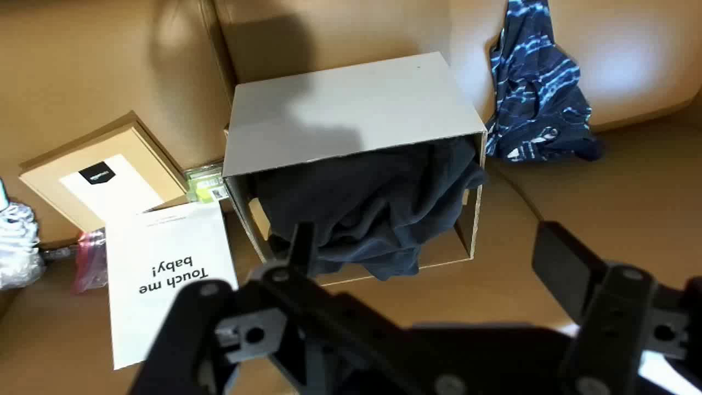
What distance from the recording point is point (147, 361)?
0.273ft

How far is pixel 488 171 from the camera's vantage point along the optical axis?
40.18 inches

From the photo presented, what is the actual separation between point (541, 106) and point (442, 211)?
47.8cm

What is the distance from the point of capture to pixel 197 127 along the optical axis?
2.520ft

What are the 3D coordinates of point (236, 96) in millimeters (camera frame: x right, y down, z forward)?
(-212, -185, 728)

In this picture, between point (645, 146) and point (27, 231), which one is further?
point (645, 146)

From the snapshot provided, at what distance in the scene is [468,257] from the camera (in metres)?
0.80

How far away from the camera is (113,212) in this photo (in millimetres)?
796

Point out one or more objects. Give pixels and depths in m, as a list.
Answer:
- hoodie (367,202): 0.591 m
- blue patterned cloth (540,87): 0.892 m
- box (351,116): 0.643 m

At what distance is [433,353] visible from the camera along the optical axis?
0.250 feet

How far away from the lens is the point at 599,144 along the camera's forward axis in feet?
3.33

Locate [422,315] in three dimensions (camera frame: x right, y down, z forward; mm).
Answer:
(135, 228, 783)

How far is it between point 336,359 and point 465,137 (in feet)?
1.81

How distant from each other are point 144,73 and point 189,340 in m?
0.73

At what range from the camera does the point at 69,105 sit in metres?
0.69

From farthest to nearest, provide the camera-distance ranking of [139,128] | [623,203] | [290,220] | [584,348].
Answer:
[623,203] → [139,128] → [290,220] → [584,348]

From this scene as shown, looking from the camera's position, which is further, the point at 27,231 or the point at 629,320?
the point at 27,231

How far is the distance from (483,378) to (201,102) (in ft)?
2.50
